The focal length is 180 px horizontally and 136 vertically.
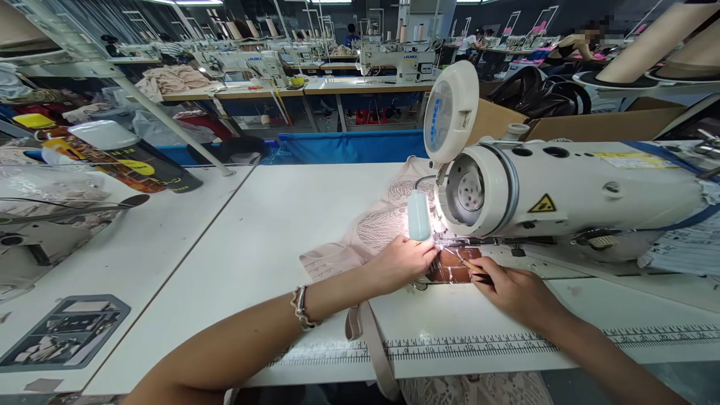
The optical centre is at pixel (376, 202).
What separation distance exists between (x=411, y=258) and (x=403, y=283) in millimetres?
47

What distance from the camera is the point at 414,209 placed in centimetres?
23.5

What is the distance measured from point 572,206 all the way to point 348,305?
267 mm

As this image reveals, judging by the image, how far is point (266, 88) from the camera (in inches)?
50.41

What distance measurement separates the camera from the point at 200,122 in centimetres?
187.5

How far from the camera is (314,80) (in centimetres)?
139.1

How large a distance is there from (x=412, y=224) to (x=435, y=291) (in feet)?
0.534

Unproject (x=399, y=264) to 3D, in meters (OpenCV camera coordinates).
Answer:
(0.031, 0.113, 0.244)

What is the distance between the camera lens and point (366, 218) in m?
0.360

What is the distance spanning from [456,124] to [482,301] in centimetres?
31.7

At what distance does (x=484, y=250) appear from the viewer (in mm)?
325

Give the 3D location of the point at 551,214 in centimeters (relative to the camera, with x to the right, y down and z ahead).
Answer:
(13.1, 1.2, 13.2)

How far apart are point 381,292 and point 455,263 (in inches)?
5.83

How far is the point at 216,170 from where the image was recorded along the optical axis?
0.521 m

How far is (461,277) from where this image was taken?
0.293 meters

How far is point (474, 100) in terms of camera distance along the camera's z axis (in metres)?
0.132

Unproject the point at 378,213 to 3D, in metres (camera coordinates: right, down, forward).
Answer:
(0.004, 0.029, 0.368)

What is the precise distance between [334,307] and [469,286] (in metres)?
0.210
